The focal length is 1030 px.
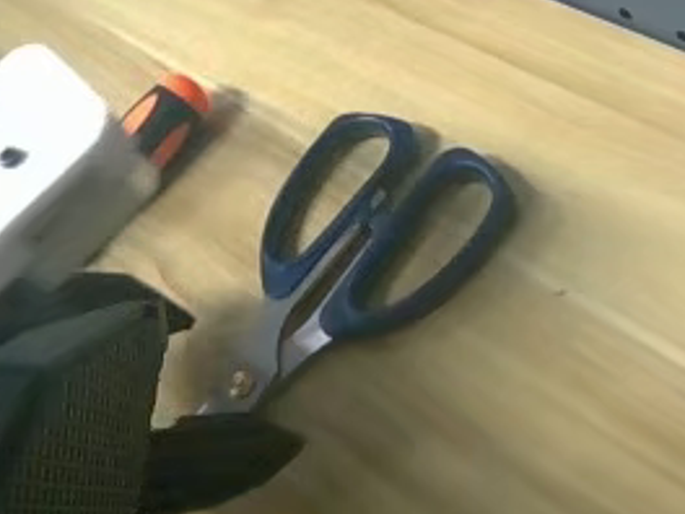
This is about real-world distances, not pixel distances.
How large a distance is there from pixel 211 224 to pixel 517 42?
130 millimetres

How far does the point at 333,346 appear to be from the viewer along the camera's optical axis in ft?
1.08

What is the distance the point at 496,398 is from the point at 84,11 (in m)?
0.28

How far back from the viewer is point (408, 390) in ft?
1.02

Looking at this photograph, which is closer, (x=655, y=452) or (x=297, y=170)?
(x=655, y=452)

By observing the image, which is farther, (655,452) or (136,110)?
(136,110)

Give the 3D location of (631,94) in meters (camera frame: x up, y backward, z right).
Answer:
(0.055, -0.339, 0.097)

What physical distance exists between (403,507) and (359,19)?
0.661 feet

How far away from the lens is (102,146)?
22.9 centimetres

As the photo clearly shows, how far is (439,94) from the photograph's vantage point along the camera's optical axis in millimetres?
371

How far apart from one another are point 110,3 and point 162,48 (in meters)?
0.05

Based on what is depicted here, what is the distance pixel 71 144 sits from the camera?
22.8 centimetres

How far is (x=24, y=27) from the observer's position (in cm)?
48.7

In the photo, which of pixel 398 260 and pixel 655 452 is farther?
pixel 398 260

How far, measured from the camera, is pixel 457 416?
0.991ft

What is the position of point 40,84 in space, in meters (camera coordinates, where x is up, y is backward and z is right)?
(0.040, -0.238, -0.069)

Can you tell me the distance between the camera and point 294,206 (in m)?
0.36

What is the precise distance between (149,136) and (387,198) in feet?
0.32

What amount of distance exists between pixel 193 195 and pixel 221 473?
0.14 m

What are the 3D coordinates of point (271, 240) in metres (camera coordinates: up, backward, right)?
(0.006, -0.357, -0.024)

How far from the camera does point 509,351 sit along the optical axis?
0.31 meters
